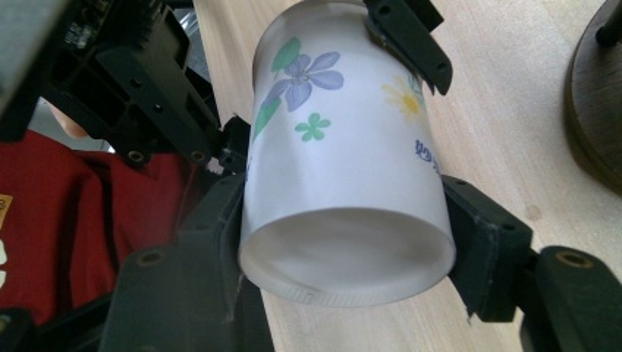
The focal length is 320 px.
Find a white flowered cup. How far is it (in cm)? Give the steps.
Pixel: (346, 245)
Opposite edges: (250, 146), (436, 161)
Size in the image = √((436 − 250)² + (161 − 146)²) = 187 px
Real size ≈ 4.4 cm
Depth = focal length × real size ÷ size in the image = 320 × 4.4 ÷ 187 = 7.5 cm
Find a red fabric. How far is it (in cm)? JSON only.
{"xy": [94, 209], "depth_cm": 30.0}
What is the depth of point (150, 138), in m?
0.109
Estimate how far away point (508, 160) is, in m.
0.139
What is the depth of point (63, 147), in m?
0.326
